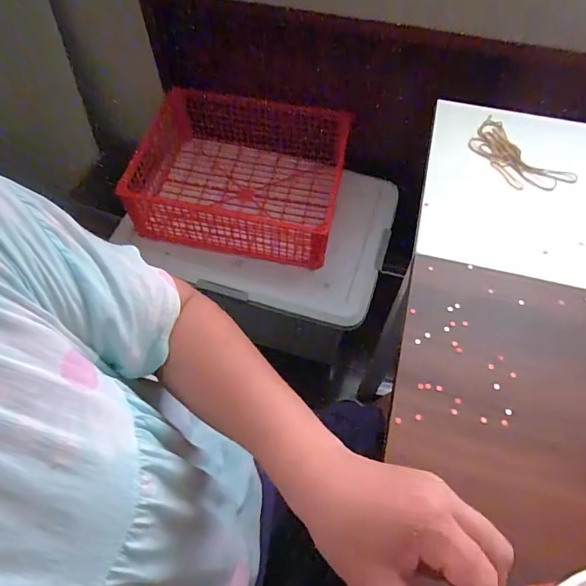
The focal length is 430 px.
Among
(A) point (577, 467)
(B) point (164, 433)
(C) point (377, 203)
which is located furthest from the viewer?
(C) point (377, 203)

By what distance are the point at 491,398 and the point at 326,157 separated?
31.77 inches

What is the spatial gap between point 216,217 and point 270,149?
0.300 meters

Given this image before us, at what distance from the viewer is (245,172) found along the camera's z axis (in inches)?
42.64

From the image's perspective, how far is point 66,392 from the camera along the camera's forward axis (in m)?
0.237

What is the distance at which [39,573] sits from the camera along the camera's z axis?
0.218 meters

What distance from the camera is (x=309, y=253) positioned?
0.945 metres

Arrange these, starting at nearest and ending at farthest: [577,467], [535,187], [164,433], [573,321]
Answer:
[164,433]
[577,467]
[573,321]
[535,187]

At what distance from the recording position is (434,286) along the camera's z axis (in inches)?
18.14

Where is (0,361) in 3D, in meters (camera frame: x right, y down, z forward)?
(-0.144, 0.034, 0.213)

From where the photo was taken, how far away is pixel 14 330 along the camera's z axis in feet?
0.721

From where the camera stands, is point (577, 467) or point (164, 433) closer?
point (164, 433)

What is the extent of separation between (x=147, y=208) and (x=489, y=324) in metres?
0.757

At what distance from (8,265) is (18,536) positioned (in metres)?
0.136

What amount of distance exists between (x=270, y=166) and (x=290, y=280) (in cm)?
31.2

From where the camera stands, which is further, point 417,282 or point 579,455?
point 417,282

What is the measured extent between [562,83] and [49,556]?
3.250 feet

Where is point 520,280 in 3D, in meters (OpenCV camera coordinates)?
(0.247, -0.014, 0.466)

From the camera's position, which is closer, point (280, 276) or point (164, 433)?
point (164, 433)

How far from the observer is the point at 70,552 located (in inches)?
9.02

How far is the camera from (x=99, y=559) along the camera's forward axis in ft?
0.789

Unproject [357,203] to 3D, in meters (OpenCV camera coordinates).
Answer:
(0.169, -0.236, 1.131)

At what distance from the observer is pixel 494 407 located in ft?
1.281
